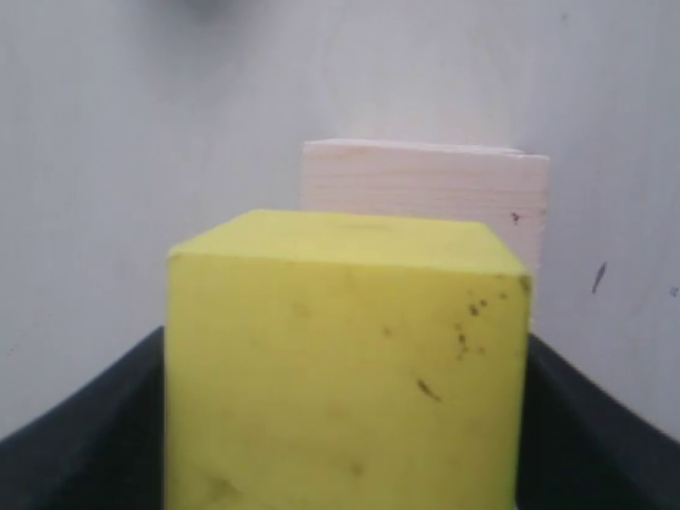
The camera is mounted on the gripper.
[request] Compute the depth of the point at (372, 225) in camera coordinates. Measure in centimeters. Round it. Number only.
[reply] 14
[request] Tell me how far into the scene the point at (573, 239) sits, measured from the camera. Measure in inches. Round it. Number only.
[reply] 11
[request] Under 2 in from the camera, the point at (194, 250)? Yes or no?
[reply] no
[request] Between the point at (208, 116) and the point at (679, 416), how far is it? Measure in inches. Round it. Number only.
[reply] 10
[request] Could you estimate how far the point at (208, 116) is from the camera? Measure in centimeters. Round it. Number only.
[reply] 28
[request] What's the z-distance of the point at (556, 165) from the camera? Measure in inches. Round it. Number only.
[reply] 10
